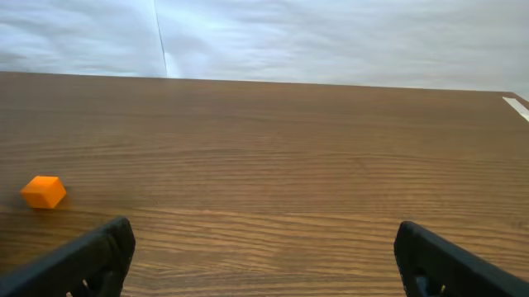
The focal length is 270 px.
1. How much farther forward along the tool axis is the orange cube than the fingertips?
165 mm
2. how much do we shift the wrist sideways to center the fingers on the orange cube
left: 250 mm
